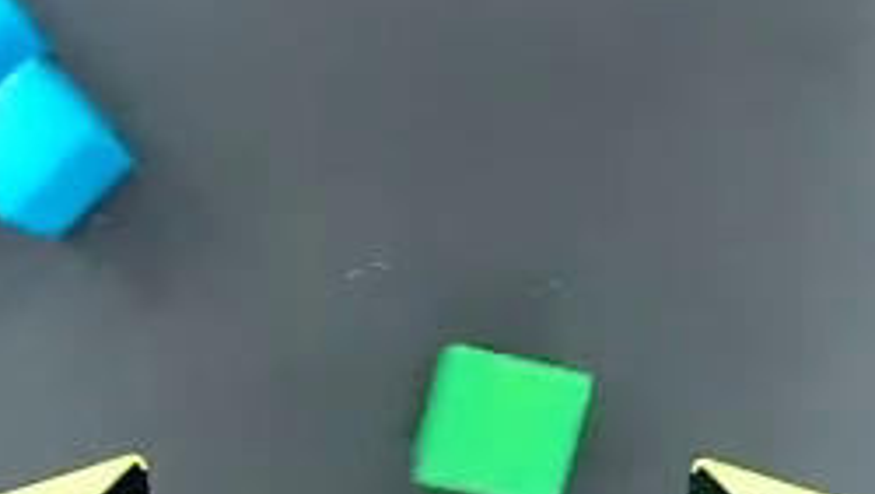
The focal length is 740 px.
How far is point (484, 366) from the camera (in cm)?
15.4
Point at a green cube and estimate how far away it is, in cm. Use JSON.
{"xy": [509, 425], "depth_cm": 15.2}
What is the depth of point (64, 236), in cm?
18.6
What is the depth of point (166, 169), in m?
0.190
